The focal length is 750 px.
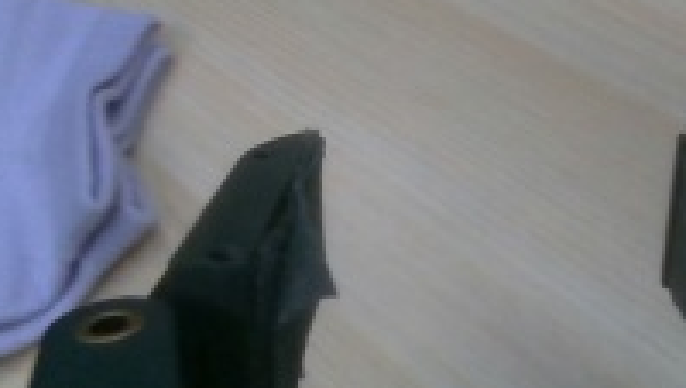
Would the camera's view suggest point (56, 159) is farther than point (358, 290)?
Yes

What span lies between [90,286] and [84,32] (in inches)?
2.93

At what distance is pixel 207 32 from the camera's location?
0.210 meters

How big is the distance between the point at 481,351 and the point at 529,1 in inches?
3.67

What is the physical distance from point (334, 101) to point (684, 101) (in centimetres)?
8.4

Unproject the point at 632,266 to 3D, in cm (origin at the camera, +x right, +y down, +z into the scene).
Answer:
(5.9, 1.5, 14.8)

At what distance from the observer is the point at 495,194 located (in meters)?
0.163

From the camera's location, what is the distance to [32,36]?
8.38 inches

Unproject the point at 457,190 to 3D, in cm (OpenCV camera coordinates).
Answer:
(2.6, -0.1, 16.6)

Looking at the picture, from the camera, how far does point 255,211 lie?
8.1 cm

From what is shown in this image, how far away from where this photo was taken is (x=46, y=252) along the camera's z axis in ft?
0.572

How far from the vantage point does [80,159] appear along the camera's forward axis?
18.5 cm

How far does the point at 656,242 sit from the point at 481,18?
7.5 centimetres

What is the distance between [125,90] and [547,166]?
110mm

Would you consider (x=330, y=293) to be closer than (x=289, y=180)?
No

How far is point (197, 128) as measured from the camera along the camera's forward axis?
19.4 centimetres

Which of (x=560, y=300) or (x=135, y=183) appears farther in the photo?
(x=135, y=183)

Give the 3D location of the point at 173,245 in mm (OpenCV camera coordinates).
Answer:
(-38, 11, 178)

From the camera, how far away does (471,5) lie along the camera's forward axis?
192 millimetres

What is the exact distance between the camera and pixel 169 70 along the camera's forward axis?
0.207 meters

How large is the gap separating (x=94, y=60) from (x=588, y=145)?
0.422 ft

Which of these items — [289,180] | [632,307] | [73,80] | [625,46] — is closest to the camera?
[289,180]

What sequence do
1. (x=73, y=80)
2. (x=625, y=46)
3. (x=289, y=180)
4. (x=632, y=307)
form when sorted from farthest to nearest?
(x=73, y=80)
(x=625, y=46)
(x=632, y=307)
(x=289, y=180)
